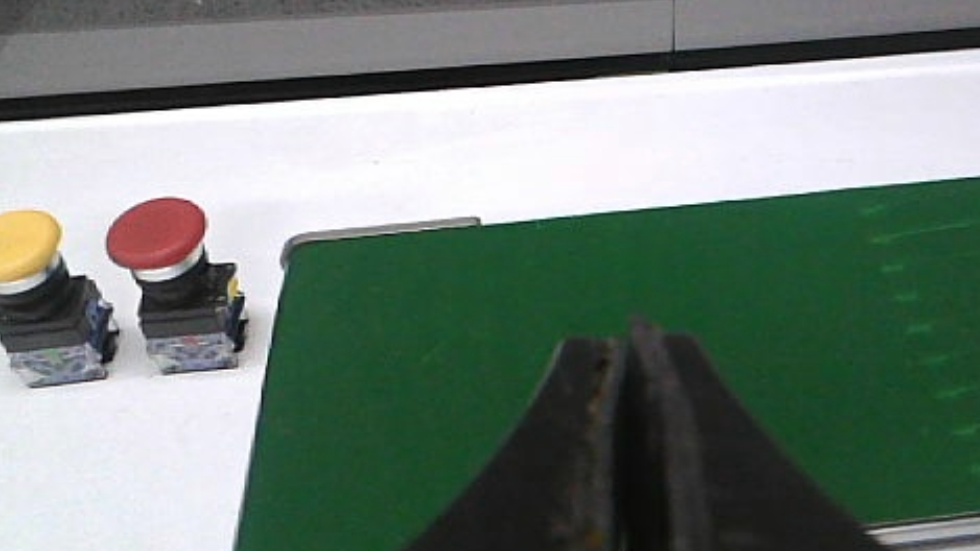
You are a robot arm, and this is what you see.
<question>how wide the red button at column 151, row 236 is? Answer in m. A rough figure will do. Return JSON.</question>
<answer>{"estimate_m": 0.04}</answer>
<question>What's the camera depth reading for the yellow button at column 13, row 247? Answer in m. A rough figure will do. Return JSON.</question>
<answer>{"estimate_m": 0.41}</answer>
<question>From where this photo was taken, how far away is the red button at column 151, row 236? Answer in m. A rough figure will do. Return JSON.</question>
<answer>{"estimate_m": 0.41}</answer>
